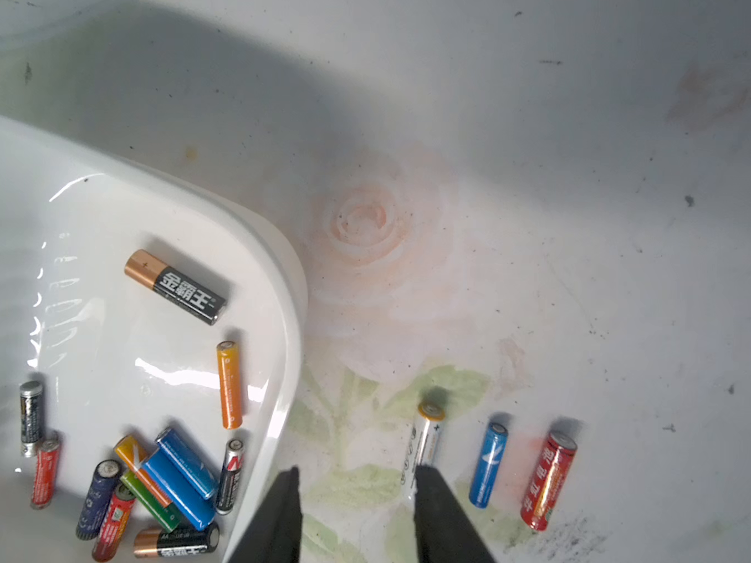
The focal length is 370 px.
What's the planar correction from the current tool axis to the storage box at <289, 329>?
Answer:
left 2.0 centimeters, up 1.4 centimeters
Nearer to the end effector: the red battery at <550, 479> or the white battery at <425, 433>?
Answer:
the white battery
Do you need to move left to be aligned with the blue battery at <491, 462>?
Answer:
no
Whether the dozen batteries at <167, 479> is to the gripper's right.
Answer:
no
How deep is the storage box at <289, 329> relative to the fingertips, in the gripper's pointing direction?
Answer:
about 4.2 centimeters
How far is the dozen batteries at <167, 479> from me, looking through this camera?
Answer:
about 21.0 centimeters
Report the distance the blue battery at <491, 462> lies ahead of the fingertips along the gripper's heading.
Answer:
about 7.0 centimeters
